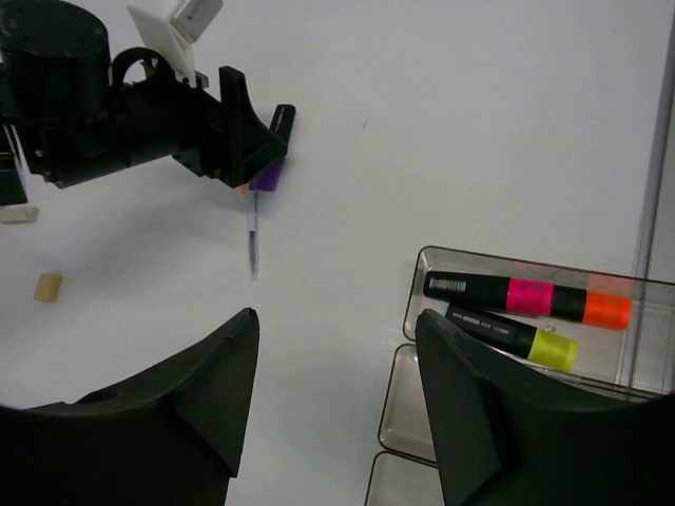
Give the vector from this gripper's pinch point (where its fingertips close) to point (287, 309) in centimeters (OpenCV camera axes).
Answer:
(-5.5, 3.0, 26.6)

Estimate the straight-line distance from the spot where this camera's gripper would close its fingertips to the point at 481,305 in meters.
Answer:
0.231

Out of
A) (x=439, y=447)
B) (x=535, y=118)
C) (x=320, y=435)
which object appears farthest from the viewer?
(x=535, y=118)

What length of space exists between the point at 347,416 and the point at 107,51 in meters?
0.331

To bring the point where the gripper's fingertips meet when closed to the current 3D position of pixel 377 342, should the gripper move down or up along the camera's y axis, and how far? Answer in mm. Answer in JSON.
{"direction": "down", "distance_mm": 56}

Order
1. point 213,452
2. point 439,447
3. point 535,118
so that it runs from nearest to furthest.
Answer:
point 213,452, point 439,447, point 535,118

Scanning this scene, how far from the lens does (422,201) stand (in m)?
0.410

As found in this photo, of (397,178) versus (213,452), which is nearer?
(213,452)

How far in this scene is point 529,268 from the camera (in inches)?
14.08

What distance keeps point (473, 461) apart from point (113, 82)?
1.103 feet

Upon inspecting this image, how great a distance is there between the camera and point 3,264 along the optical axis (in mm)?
538

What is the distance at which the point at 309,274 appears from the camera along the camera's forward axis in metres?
0.419

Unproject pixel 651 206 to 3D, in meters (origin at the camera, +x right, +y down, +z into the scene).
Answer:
(0.265, -0.045, 0.355)

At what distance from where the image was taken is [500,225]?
1.257 feet

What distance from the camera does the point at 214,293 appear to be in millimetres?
442

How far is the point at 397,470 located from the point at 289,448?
0.099 meters

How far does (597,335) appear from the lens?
0.335 m

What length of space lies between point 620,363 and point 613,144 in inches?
7.70

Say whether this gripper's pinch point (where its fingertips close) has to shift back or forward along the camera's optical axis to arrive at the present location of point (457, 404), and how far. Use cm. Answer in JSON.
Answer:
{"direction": "back", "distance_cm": 5.1}

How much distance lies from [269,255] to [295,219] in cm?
4.7

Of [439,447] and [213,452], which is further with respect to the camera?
[439,447]

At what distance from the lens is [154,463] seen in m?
0.065

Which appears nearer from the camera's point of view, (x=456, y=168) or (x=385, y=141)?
(x=456, y=168)

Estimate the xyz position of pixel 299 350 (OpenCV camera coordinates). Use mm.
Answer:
(-45, 89, 400)

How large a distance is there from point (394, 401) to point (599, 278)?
0.197 m

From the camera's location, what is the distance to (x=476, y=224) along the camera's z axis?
0.389m

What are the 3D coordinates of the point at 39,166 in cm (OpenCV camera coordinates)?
(-22.1, -6.7, 29.7)
